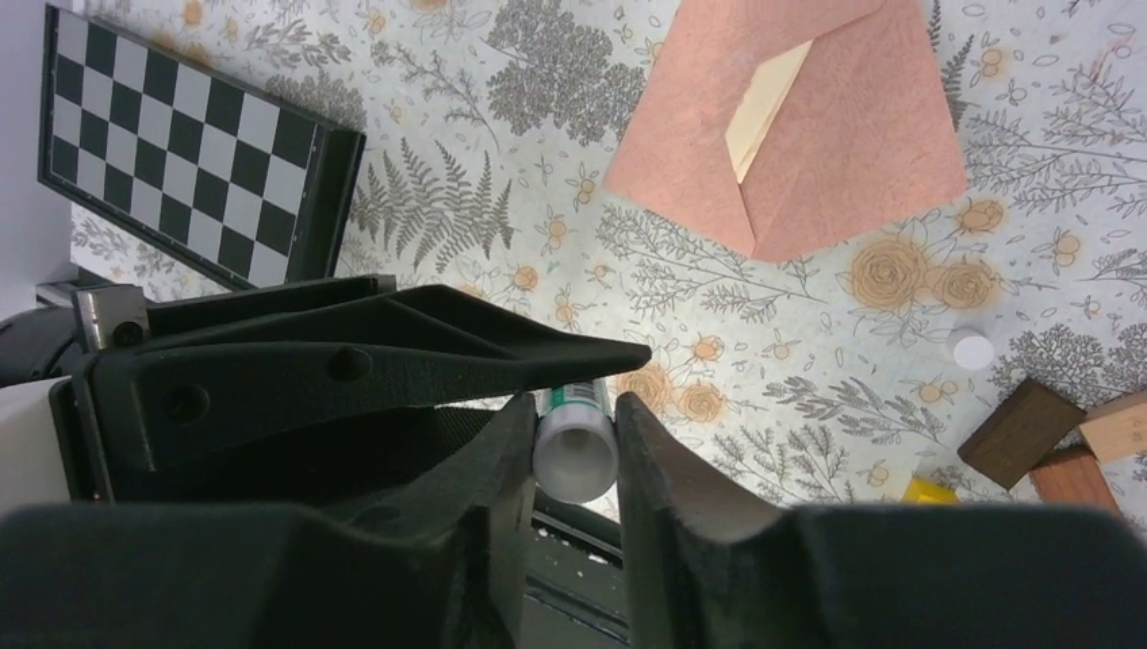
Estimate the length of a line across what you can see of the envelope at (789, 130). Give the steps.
Actual span ~ 18.5 cm
Endpoints: (626, 130), (952, 130)
Span in the image = 952 - 626 = 326 px
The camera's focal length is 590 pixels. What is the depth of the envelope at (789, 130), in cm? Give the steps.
Distance from the camera = focal length * actual span / span in the image = 590 * 18.5 / 326 = 33.5 cm
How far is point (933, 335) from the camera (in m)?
0.346
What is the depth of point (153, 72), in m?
0.469
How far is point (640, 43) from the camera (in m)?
0.372
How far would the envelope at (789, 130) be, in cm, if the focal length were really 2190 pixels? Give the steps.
Distance from the camera = focal length * actual span / span in the image = 2190 * 18.5 / 326 = 124.3 cm
